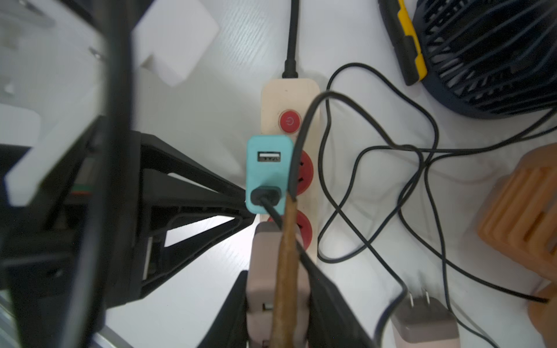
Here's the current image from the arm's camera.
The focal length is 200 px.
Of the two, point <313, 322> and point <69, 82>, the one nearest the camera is point <313, 322>.
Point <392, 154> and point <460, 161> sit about 5.7 cm from each other.
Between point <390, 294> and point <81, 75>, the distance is 35.5 cm.
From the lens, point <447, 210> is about 17.1 cm away.
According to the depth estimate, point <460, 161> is 16.9 cm from the camera.
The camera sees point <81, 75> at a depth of 19.3 cm.
